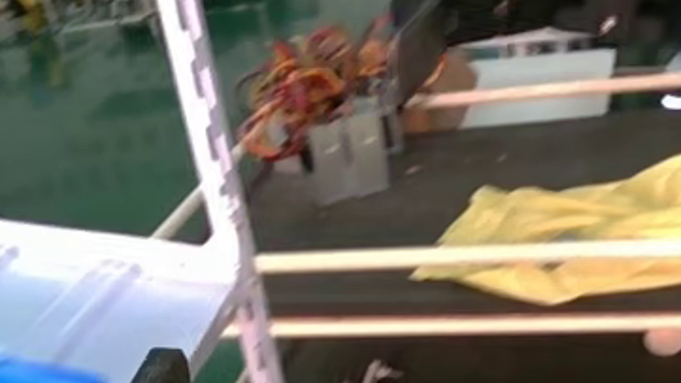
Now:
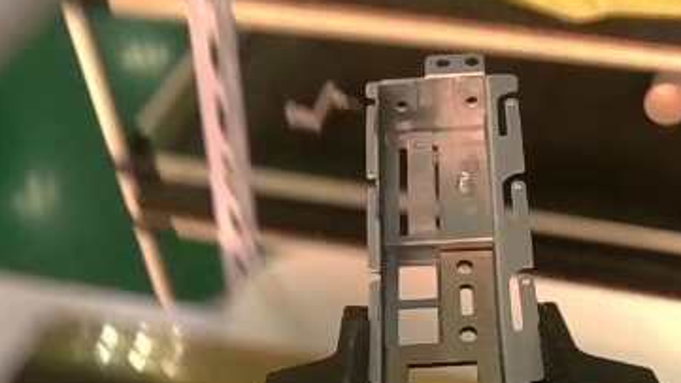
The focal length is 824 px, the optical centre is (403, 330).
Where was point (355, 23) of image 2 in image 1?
[377, 326]
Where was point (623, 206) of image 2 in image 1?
out of view
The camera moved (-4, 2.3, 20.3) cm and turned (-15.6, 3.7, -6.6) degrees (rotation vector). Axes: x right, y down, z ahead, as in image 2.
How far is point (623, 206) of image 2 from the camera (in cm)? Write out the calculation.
In image 1: out of view, so can't triangulate
Depth ≈ 131.0 cm
